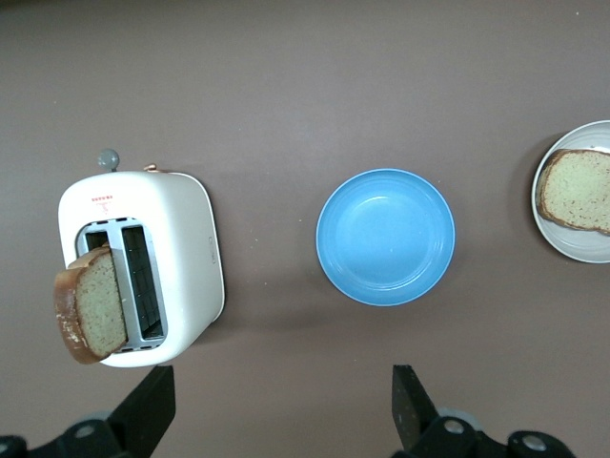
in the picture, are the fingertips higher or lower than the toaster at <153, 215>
In the picture, the fingertips appear lower than the toaster at <153, 215>.
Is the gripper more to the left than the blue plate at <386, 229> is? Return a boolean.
True
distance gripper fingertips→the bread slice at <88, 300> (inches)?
11.0 in.
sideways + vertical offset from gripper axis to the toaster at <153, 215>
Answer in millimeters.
In the tool frame, pointing the fingers straight at the toaster at <153, 215> calls for a shift of 157 mm to the left and 61 mm up.
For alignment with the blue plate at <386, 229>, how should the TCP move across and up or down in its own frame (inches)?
It's 4.9 in to the right and 1.3 in up.
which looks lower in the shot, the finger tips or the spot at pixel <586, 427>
In the shot, the spot at pixel <586, 427> appears lower than the finger tips.
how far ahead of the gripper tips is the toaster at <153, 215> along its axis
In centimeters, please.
Looks like 24.1 cm.
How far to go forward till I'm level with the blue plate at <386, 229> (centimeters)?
The blue plate at <386, 229> is 38.6 cm ahead.
